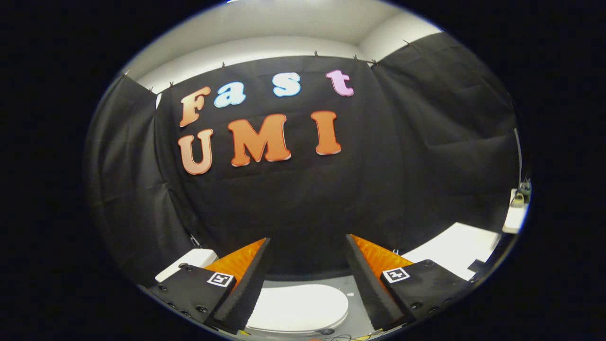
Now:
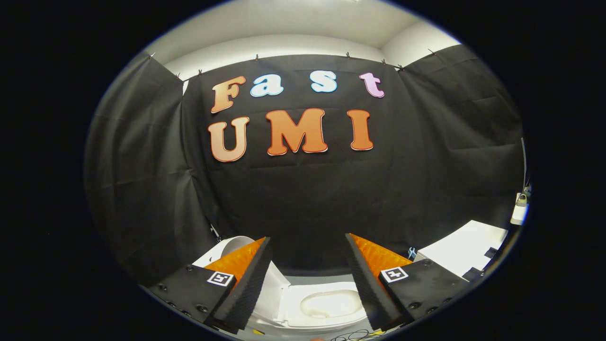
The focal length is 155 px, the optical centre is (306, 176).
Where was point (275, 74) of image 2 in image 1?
[238, 82]
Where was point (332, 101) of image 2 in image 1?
[296, 105]
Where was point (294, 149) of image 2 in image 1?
[257, 159]
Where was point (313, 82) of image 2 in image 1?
[275, 86]
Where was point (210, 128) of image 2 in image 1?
[180, 141]
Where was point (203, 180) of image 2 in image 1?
[179, 193]
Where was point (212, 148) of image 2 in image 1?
[183, 161]
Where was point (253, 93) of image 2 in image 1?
[216, 103]
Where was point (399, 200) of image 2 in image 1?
[374, 203]
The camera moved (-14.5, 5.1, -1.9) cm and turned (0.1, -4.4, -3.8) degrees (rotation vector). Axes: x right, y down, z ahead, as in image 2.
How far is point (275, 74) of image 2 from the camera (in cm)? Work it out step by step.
Match in image 1: (238, 82)
Lens distortion: too large to triangulate
Depth ≈ 92.3 cm
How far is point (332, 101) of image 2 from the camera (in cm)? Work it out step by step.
Match in image 1: (296, 105)
Lens distortion: too large to triangulate
Depth ≈ 94.2 cm
